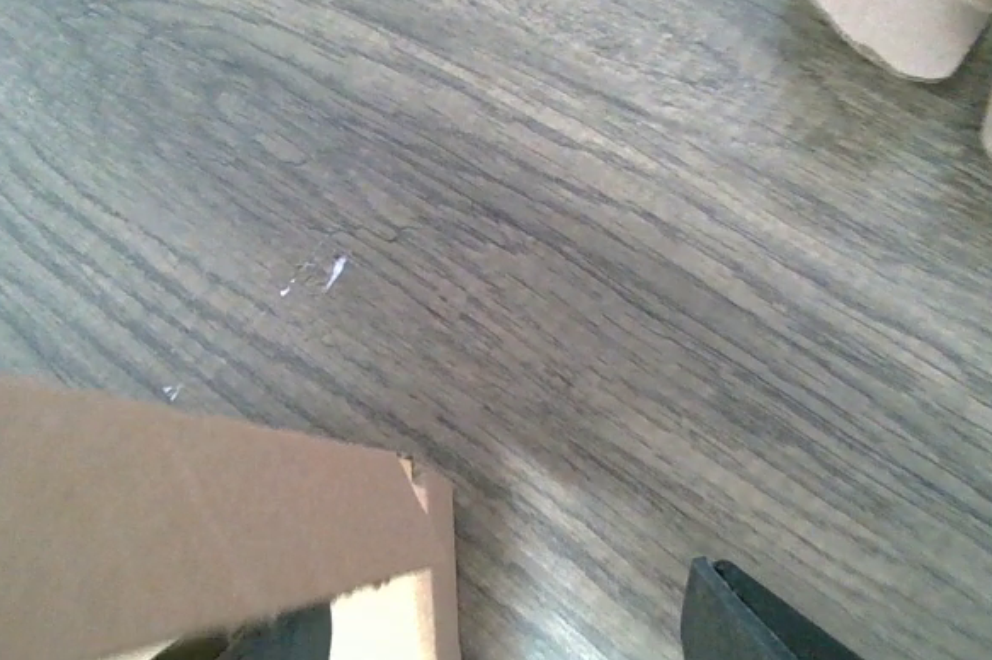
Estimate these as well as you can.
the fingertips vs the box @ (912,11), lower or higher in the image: lower
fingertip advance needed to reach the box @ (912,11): 127 millimetres
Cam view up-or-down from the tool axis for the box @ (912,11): up
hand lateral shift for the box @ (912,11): right 108 millimetres
